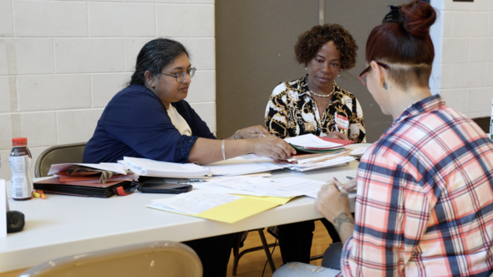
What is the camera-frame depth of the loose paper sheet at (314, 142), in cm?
176.6
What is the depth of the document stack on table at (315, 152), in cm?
165.8
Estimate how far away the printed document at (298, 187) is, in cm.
136.7
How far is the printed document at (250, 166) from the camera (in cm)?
162.3
